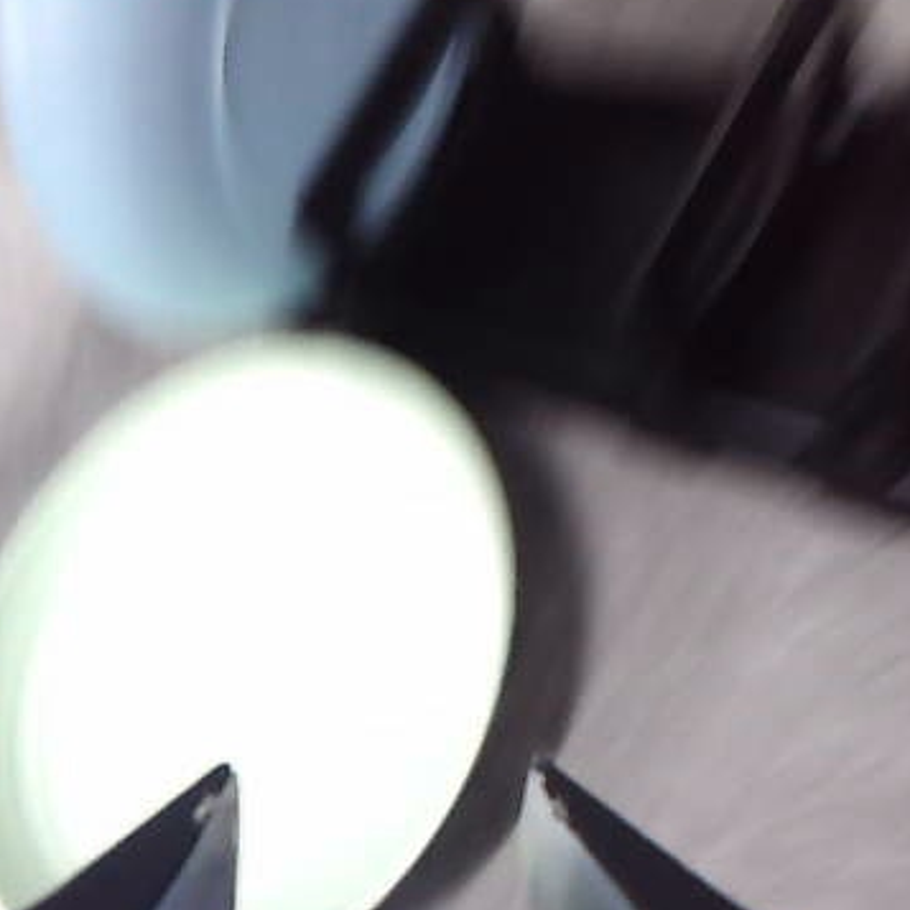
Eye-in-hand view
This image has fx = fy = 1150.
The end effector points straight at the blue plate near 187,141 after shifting 1.9 inches left and 2.7 inches up.
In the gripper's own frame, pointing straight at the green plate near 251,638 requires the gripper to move down.
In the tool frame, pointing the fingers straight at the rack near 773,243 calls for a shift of 4.0 inches right and 1.7 inches up.
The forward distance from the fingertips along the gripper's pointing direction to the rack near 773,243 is 7.7 inches.
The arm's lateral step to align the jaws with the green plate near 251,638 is 1.6 inches left.
